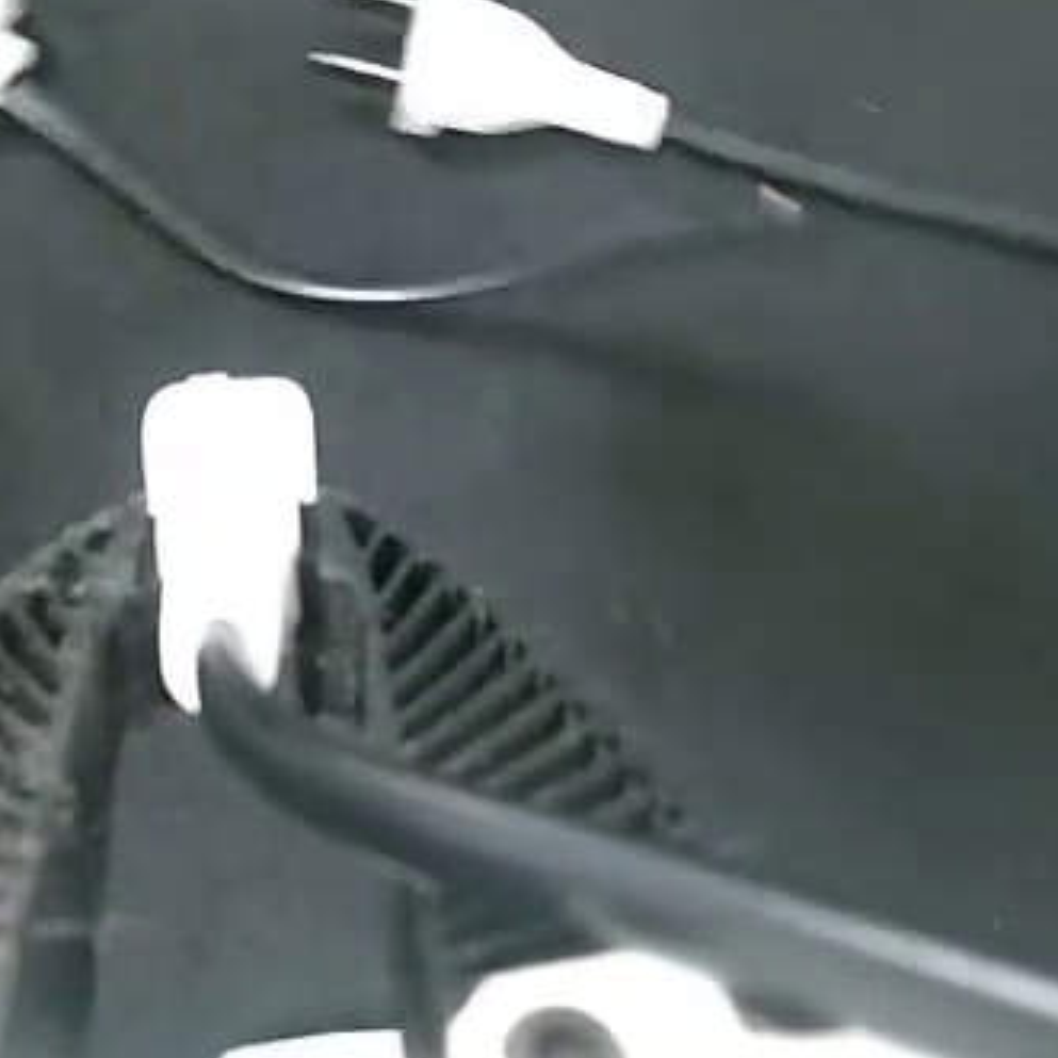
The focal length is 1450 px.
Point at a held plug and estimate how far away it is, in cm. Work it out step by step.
Location: (222, 471)
Edge pixels: (156, 544), (303, 536)
Apparent size = √((303 - 156)² + (544 - 536)²) = 147 px
True size ≈ 1.3 cm
Distance from the camera = focal length · true size / apparent size = 1450 · 1.3 / 147 = 12.8 cm
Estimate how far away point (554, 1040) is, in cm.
7.7
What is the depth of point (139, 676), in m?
0.12
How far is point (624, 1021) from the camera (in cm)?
7.6
